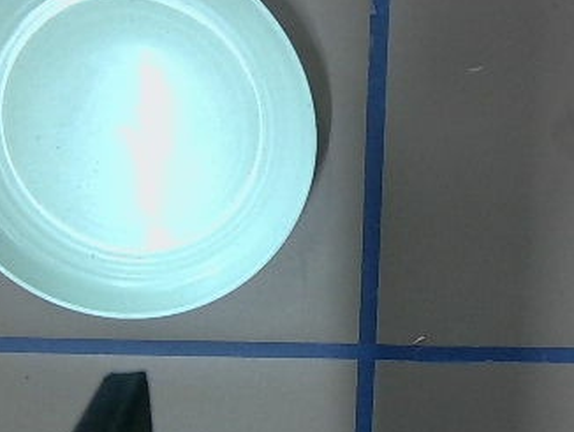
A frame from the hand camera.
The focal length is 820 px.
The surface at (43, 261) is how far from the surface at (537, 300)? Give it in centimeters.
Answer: They're about 27.1cm apart.
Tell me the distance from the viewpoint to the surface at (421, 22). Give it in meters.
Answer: 0.415m from the camera.
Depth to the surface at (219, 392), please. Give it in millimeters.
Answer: About 486mm.
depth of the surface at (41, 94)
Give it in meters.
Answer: The depth is 0.431m.
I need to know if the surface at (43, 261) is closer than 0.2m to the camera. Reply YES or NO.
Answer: NO.
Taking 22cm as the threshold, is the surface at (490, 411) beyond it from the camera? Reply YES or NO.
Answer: YES.
